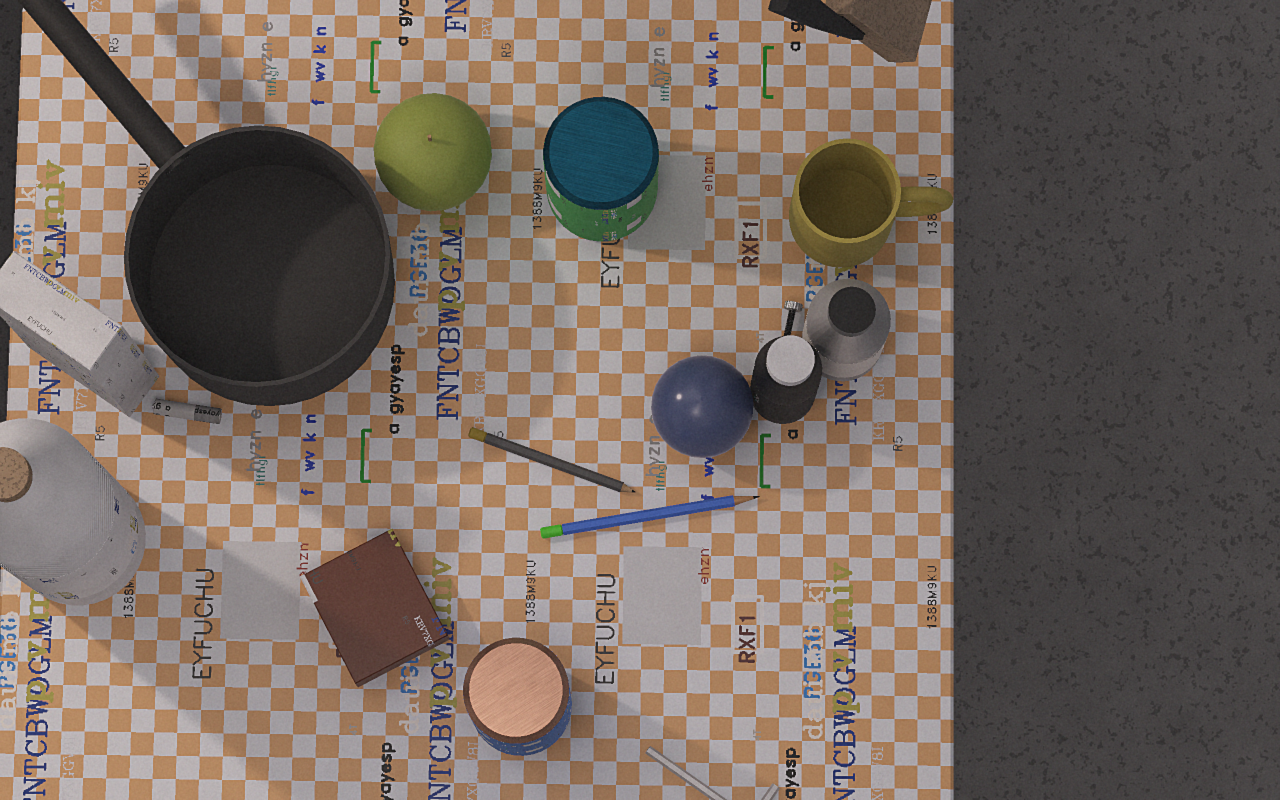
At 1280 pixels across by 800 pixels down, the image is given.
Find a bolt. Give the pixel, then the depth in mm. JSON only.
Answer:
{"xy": [791, 315], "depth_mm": 2531}

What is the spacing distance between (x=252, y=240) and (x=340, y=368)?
124 millimetres

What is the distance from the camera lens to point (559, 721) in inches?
93.73

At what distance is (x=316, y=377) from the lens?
245.7 cm

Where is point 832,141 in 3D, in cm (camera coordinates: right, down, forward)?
(12.4, -16.7, 247.4)

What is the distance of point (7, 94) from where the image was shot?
3.34 meters

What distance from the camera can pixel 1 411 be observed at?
329.2 cm

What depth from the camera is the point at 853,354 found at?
8.035 feet

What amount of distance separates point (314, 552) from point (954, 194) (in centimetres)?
98.6

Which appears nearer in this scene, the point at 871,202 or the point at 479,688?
the point at 479,688

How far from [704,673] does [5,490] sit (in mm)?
519

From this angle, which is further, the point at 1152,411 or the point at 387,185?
the point at 1152,411

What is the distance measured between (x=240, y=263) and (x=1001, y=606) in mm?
965

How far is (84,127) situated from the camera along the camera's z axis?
2.56 m

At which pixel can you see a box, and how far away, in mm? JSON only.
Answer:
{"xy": [374, 608], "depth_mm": 2479}

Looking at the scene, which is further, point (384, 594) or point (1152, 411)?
point (1152, 411)

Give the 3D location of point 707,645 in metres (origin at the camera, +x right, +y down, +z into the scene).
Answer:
(0.044, 0.160, 2.504)

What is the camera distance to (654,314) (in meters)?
2.54

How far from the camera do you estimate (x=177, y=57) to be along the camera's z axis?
2565 mm
